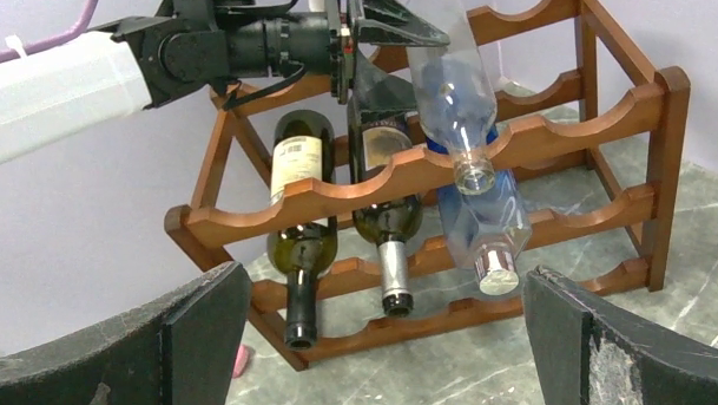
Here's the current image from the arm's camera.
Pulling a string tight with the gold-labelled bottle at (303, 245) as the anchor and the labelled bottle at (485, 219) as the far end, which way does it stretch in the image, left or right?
right
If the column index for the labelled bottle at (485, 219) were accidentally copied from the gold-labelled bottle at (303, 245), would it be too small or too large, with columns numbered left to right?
too small
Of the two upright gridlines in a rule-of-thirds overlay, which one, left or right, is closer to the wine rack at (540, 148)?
right
